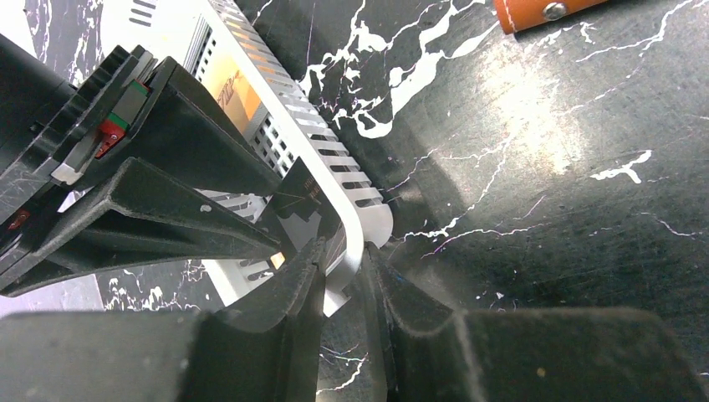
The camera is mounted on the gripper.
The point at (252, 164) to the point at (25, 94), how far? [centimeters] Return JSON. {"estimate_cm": 9.3}
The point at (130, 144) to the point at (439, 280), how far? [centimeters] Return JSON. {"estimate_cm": 15.7}
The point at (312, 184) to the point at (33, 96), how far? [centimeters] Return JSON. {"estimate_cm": 12.0}
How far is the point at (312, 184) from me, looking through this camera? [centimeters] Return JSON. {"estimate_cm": 19.7}
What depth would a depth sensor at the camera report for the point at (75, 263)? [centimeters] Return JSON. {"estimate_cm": 15.2}
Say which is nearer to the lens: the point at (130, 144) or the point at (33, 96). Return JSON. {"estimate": "point at (33, 96)"}
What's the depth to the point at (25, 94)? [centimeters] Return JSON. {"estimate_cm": 13.0}
